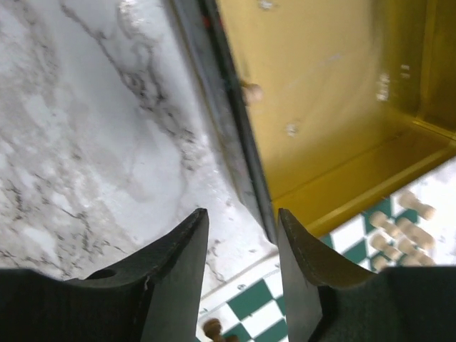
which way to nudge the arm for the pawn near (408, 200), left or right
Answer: It's right for the pawn near (408, 200).
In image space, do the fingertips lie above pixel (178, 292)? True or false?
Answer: True.
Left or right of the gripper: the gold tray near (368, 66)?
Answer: I'd say right.
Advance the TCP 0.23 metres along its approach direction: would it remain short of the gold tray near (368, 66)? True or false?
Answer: False.
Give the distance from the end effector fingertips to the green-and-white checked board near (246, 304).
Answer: About 0.160 metres.
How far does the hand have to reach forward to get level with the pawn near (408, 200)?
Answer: It's 0.100 metres.
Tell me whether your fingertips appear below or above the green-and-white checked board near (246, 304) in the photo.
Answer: In the photo, the fingertips are above the green-and-white checked board near (246, 304).
